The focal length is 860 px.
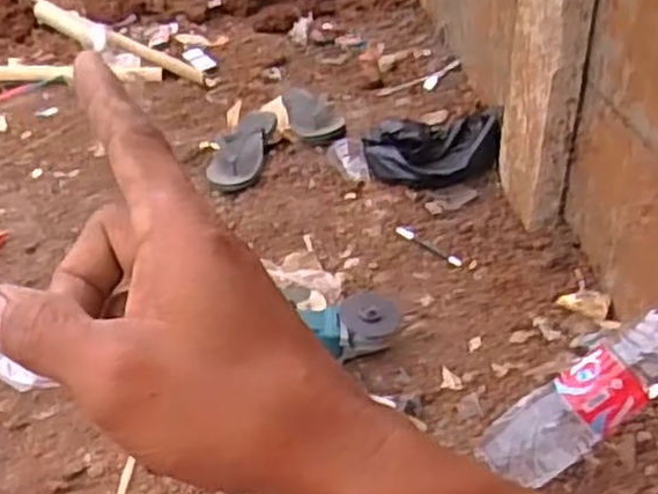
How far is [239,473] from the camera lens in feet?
0.775

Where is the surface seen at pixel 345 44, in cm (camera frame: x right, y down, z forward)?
(3.7, -49.5, 216.6)

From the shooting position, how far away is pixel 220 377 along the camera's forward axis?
0.769 feet

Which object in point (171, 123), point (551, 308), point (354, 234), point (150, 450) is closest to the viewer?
point (150, 450)

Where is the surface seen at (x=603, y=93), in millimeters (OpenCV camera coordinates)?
(386, -215, 1259)

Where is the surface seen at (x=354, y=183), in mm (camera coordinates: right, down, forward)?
(46, -117, 1620)

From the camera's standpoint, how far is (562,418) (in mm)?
955

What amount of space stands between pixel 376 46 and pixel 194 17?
1.782ft

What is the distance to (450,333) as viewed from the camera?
1225 millimetres

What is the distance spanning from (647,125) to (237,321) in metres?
0.997

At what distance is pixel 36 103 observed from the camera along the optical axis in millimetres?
1979

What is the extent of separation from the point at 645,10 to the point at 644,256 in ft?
1.006

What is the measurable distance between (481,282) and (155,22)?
1415mm

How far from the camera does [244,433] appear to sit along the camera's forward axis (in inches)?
9.25

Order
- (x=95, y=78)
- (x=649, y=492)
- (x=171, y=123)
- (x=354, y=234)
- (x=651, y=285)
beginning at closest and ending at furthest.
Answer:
1. (x=95, y=78)
2. (x=649, y=492)
3. (x=651, y=285)
4. (x=354, y=234)
5. (x=171, y=123)

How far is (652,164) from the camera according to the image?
3.680 feet

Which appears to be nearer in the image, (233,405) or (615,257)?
(233,405)

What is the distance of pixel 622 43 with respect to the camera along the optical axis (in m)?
1.187

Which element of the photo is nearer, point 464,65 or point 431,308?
point 431,308

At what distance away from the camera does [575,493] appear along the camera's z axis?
0.991 metres

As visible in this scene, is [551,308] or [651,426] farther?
[551,308]

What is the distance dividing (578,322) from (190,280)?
1057 millimetres

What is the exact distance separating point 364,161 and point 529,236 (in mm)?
377
